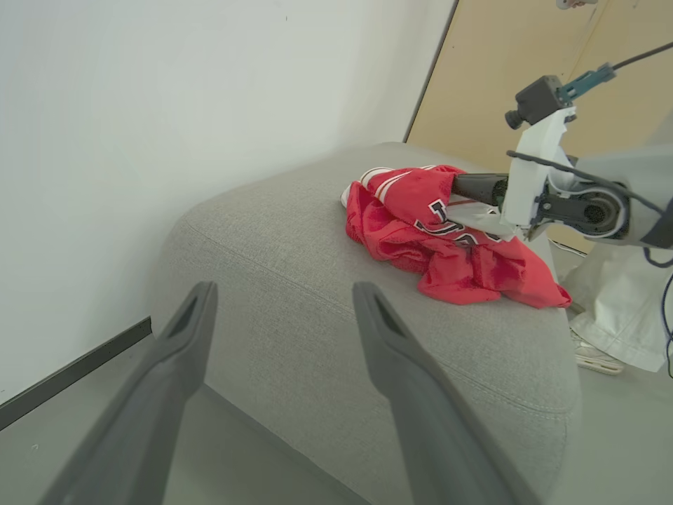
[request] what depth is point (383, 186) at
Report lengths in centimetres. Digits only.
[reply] 40.5
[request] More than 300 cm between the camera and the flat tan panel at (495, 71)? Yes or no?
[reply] no
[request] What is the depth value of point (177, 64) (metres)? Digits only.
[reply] 0.431
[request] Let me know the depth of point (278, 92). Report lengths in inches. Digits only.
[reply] 26.0
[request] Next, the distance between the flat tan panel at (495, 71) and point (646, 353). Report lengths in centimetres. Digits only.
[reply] 99.2
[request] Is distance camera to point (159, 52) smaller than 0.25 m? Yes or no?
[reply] no
